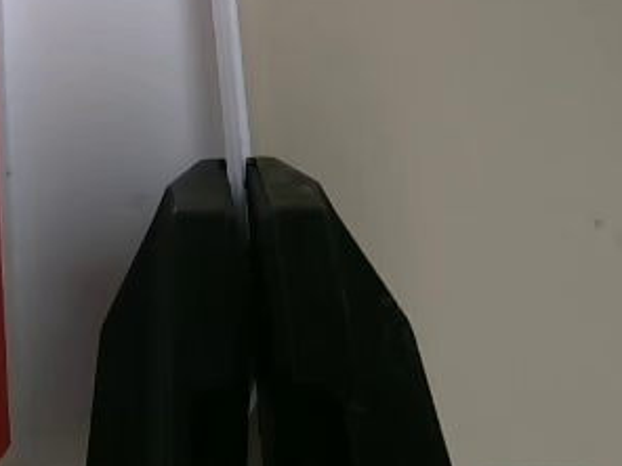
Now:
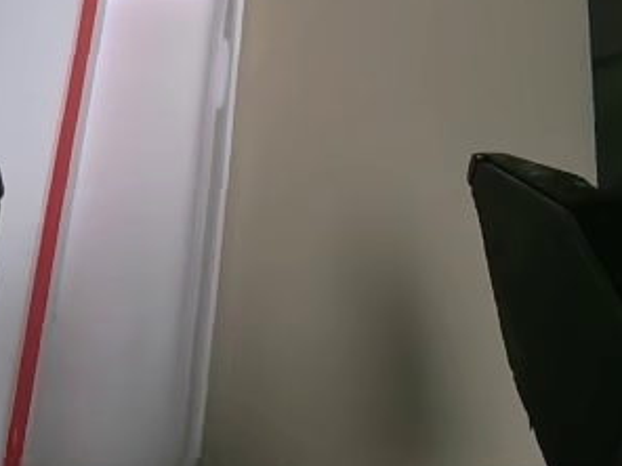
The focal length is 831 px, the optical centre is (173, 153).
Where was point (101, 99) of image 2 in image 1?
out of view
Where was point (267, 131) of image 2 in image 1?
out of view
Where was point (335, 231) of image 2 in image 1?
[389, 5]
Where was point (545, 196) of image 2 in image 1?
on the gripper
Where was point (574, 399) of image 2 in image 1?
on the gripper
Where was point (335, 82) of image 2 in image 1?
out of view
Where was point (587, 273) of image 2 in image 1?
on the gripper
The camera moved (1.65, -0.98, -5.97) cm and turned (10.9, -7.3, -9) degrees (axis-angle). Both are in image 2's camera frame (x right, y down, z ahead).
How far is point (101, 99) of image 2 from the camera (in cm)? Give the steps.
In image 1: out of view, so can't triangulate
Depth by eye ~ 21.3 cm
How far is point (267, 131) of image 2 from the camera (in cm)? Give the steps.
In image 1: out of view, so can't triangulate
Depth by eye ~ 20.4 cm
